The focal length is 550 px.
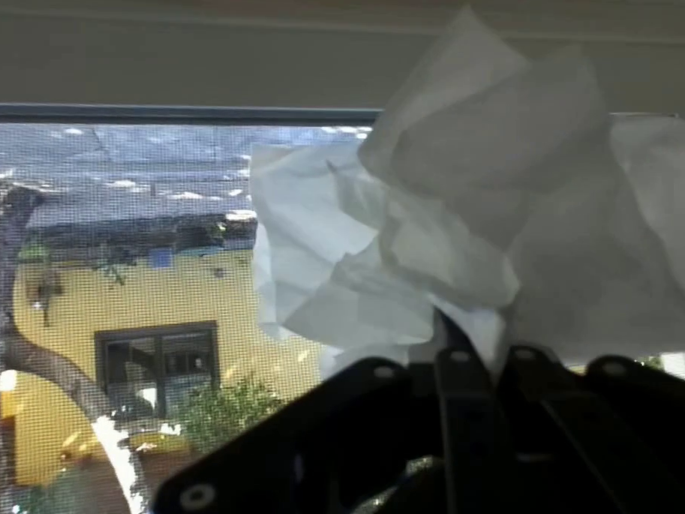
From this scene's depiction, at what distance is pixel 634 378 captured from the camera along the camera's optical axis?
0.11m

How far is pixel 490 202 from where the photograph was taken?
14.6cm

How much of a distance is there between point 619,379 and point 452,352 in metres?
0.04

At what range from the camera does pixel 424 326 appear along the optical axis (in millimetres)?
161

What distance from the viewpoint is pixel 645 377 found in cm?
11.4

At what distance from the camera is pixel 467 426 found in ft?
0.31

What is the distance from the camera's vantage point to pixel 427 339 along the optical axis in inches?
6.38

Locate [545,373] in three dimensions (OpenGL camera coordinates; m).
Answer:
(0.045, -0.026, -0.119)

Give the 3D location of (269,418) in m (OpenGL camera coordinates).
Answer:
(-0.014, -0.031, -0.106)

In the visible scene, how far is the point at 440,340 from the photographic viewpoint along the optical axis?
150 millimetres

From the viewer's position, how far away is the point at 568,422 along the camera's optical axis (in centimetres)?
9.4

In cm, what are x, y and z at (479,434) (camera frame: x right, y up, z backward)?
(2.3, -3.0, -9.2)

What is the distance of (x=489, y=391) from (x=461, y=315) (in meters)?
0.04

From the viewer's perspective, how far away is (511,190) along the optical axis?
0.480ft
